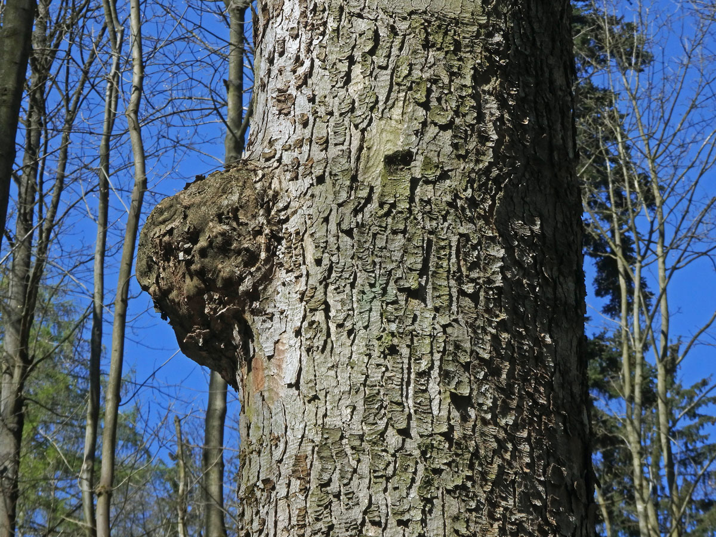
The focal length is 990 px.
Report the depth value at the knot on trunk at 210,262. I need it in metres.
1.62
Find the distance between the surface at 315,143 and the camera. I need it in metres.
1.55
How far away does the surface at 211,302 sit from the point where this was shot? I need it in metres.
1.63
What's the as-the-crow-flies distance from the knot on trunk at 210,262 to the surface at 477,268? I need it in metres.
0.45
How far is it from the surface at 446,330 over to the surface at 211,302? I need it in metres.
0.43
